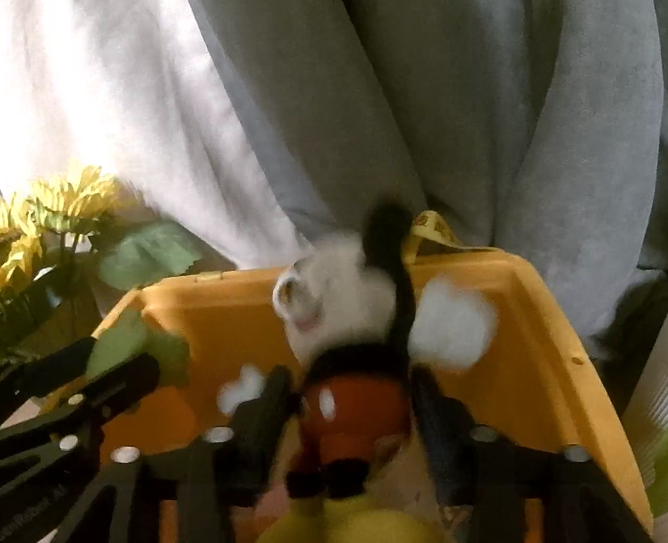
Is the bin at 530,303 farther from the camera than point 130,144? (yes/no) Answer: no
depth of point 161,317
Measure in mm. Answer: 226 mm
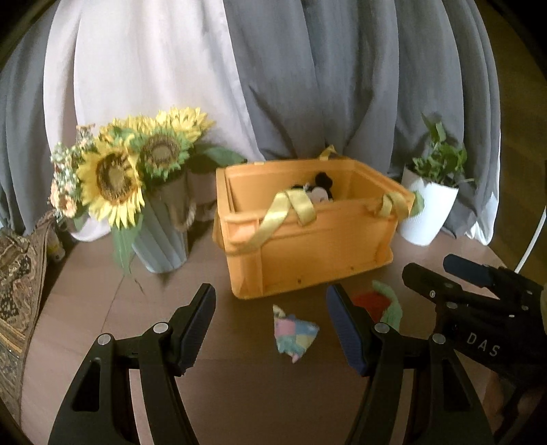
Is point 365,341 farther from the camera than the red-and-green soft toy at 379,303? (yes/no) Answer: no
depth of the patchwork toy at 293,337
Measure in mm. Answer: 209 mm
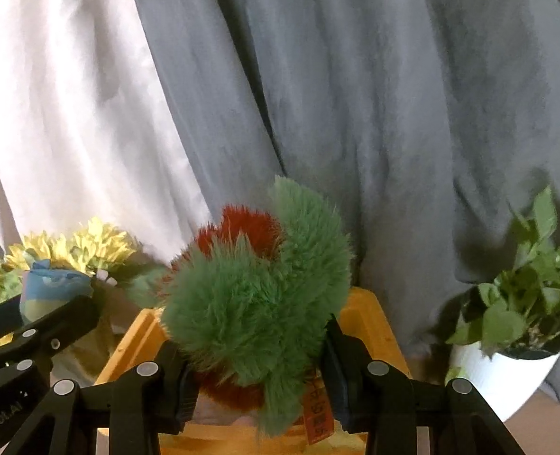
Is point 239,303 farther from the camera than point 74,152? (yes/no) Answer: no
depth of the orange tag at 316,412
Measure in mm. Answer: 88 mm
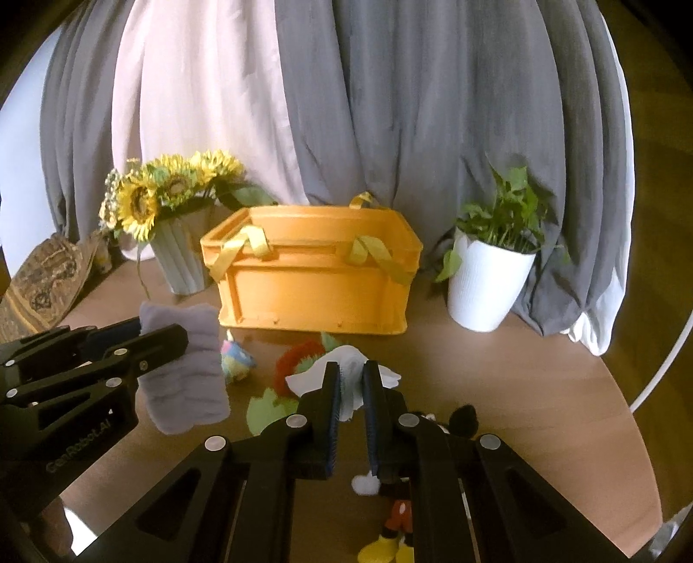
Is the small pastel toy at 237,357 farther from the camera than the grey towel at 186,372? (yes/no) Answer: yes
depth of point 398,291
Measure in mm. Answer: 354 mm
